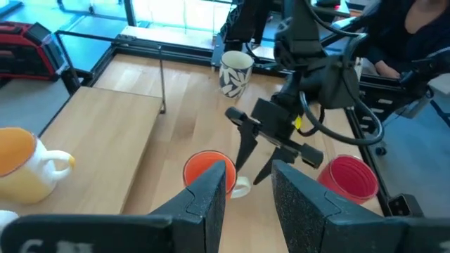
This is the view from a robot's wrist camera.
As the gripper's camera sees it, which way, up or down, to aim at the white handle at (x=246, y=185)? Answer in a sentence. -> That's a move down.
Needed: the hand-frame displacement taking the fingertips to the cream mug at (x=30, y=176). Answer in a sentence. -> The cream mug at (x=30, y=176) is 10.9 inches to the left, 4.3 inches down and 6.5 inches forward.
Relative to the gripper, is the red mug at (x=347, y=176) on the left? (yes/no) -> no
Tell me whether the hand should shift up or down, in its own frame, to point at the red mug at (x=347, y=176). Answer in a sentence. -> In gripper coordinates, the vertical direction toward the red mug at (x=347, y=176) is down.
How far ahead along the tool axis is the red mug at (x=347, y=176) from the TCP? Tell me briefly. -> 11.3 inches in the pointing direction.
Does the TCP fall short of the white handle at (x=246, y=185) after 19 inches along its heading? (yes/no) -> no
